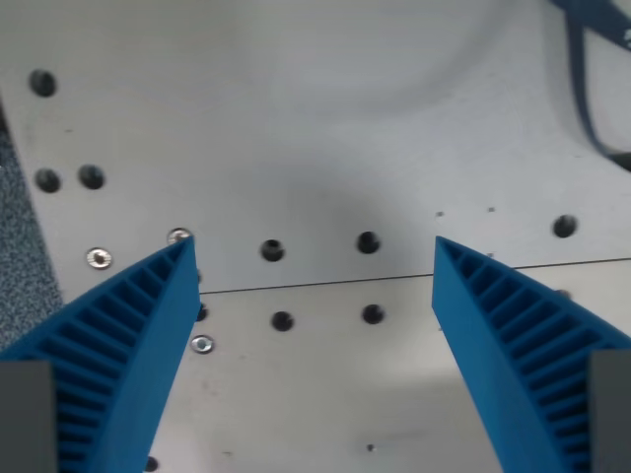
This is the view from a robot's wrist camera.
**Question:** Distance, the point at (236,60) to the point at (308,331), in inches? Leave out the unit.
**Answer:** 8.3

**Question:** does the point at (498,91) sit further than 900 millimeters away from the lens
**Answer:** No

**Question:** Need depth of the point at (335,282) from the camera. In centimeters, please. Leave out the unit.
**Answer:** 45.4

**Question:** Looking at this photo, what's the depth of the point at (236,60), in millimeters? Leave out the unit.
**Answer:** 381

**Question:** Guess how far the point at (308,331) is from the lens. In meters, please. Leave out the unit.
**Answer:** 0.469

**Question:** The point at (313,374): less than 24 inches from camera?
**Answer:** Yes

